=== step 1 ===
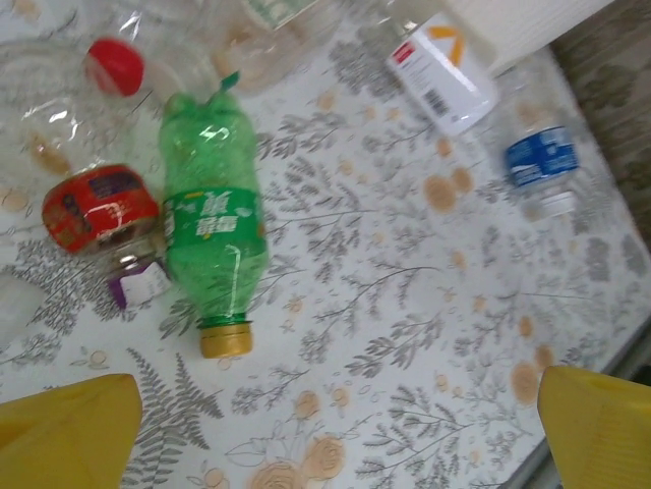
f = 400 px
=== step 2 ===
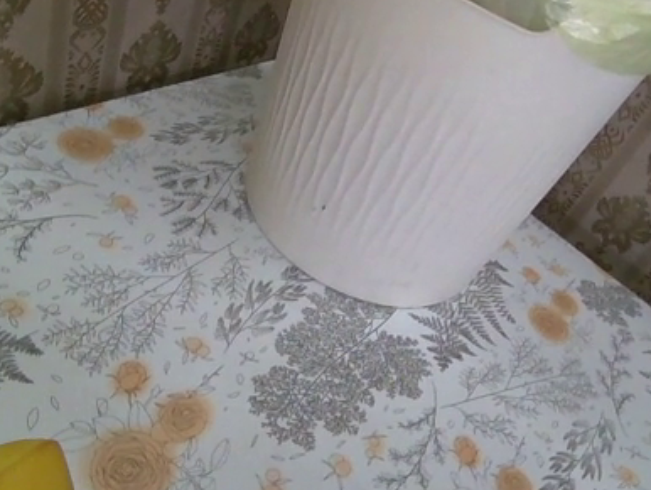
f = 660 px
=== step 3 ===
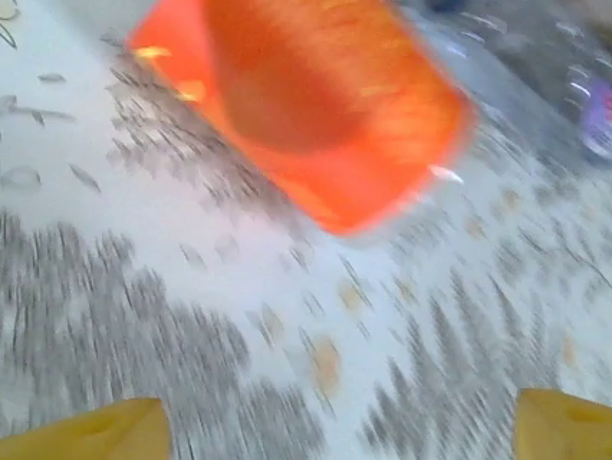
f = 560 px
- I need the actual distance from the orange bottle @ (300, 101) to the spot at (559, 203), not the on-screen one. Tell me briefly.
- Straight line: 24.6 centimeters.
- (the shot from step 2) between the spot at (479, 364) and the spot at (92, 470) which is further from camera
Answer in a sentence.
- The spot at (479, 364) is the more distant one.
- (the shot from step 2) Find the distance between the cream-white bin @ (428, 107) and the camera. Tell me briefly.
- 37.4 centimeters.
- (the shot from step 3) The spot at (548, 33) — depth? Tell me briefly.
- Maybe 24.6 centimeters.
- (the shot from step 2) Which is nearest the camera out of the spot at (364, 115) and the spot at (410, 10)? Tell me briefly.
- Looks like the spot at (410, 10).
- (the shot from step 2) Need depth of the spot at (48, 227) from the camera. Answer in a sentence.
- I'd estimate 45.5 centimeters.
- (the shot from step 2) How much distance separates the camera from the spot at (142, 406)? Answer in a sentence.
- That's 38.7 centimeters.
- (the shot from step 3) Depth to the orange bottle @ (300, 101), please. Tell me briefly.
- About 13.5 centimeters from the camera.
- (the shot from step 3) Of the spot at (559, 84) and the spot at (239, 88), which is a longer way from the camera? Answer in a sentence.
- That's the spot at (559, 84).
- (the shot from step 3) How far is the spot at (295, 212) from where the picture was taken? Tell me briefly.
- 19.3 centimeters from the camera.
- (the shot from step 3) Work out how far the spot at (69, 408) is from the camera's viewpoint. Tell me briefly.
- Estimated at 13.8 centimeters.
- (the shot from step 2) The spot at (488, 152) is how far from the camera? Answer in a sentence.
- The camera is 39.5 centimeters from the spot at (488, 152).
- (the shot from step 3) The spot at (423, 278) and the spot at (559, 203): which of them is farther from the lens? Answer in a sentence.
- The spot at (559, 203) is more distant.
